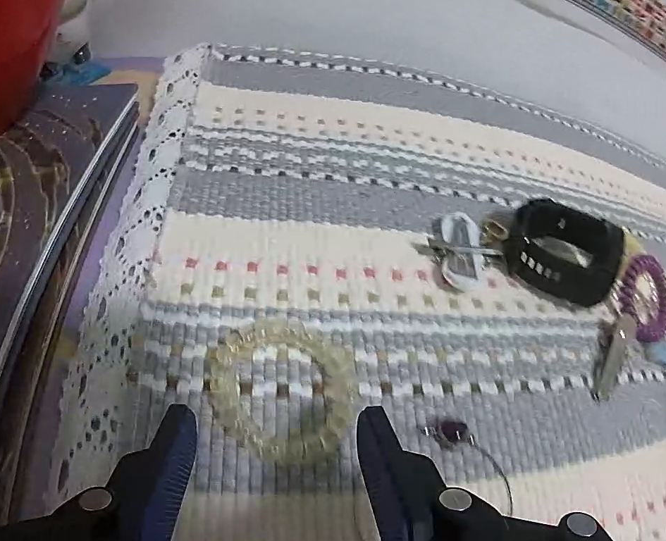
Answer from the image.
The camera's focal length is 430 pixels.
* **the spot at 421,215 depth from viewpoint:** 23.0 cm
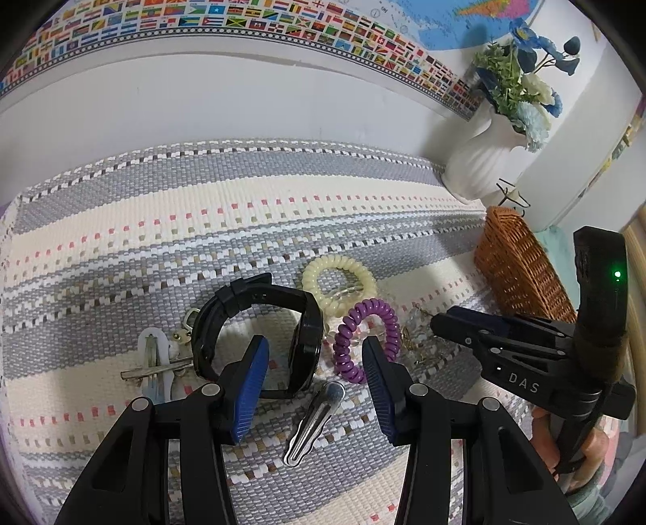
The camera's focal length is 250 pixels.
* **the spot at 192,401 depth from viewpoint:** 6.7 cm
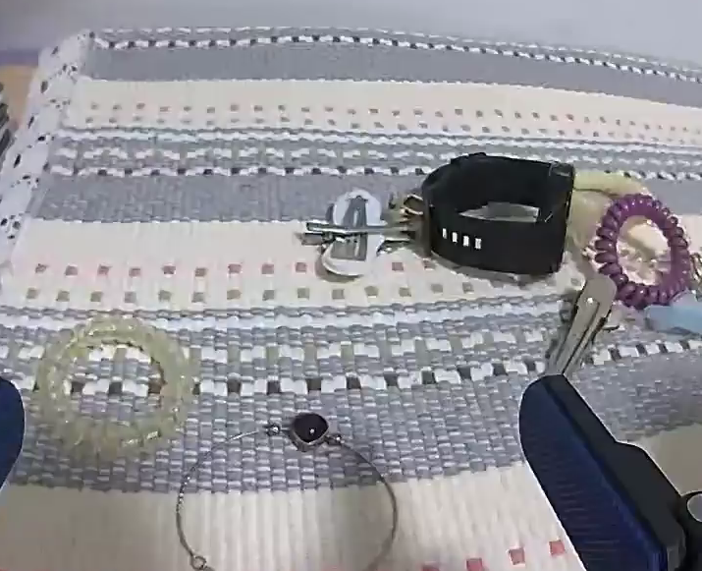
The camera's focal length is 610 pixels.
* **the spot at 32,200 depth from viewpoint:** 24.2 cm
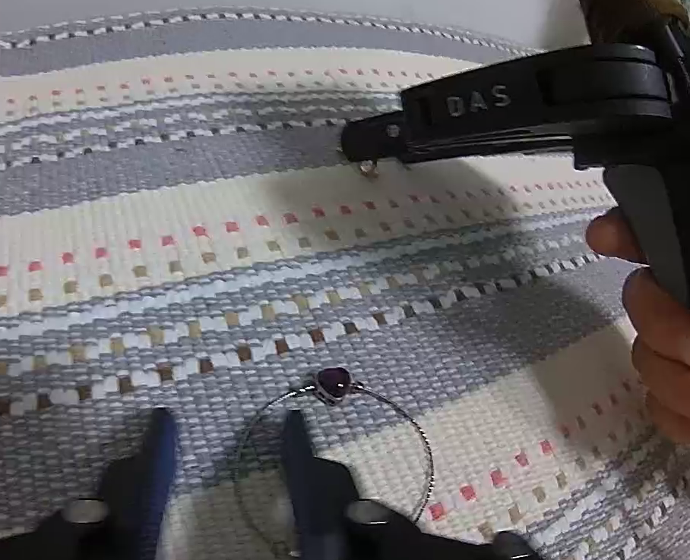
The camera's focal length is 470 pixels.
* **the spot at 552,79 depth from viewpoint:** 10.7 cm
